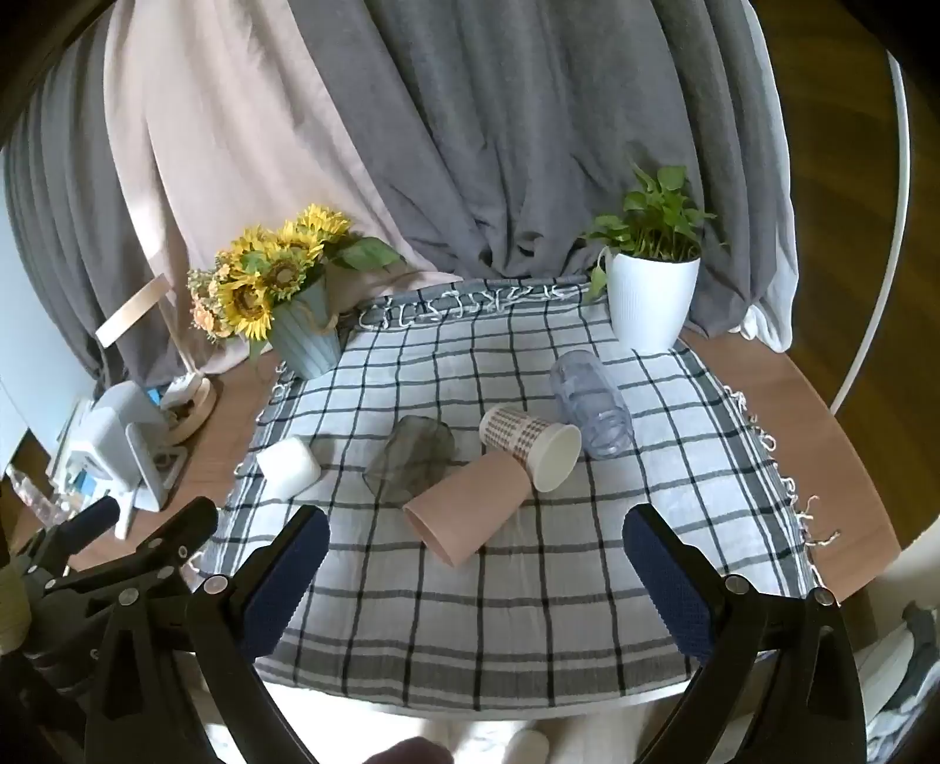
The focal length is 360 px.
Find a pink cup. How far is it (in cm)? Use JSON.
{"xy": [458, 513], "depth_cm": 29.6}
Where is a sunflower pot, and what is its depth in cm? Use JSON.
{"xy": [301, 338], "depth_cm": 52.9}
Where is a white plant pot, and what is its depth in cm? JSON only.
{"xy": [647, 292], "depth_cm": 42.6}
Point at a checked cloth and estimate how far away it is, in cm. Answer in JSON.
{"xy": [546, 619], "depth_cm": 27.1}
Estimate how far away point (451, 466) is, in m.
0.413
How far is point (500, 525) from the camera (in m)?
0.320
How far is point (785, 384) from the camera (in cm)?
41.0
